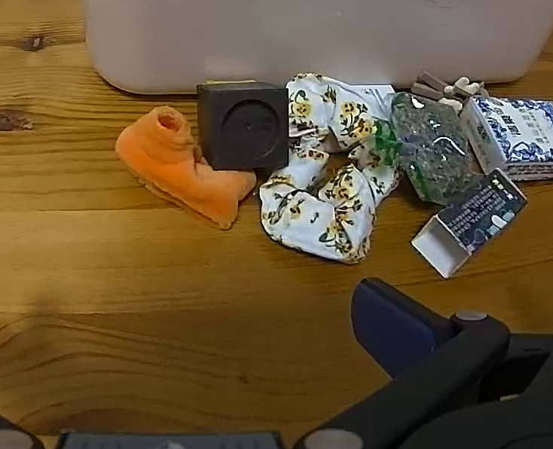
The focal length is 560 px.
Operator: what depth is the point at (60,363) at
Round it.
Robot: I'd say 19 centimeters.
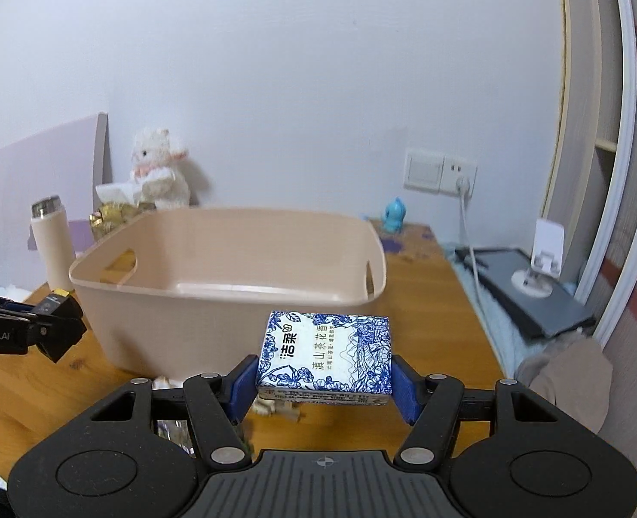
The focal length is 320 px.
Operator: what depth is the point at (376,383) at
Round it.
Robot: I'd say 12 centimeters.
